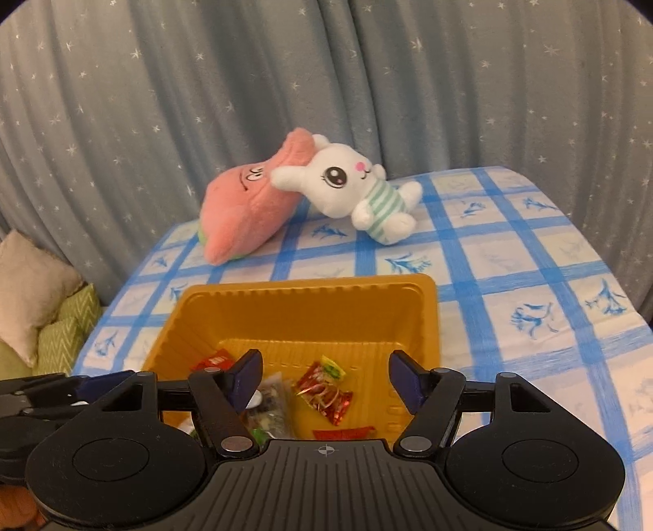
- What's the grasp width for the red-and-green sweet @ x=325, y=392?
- Edge to edge, the red-and-green sweet @ x=325, y=392 spans 4.9 centimeters.
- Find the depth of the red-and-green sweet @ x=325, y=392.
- In this image, the depth of the red-and-green sweet @ x=325, y=392 is roughly 25.0 centimeters.
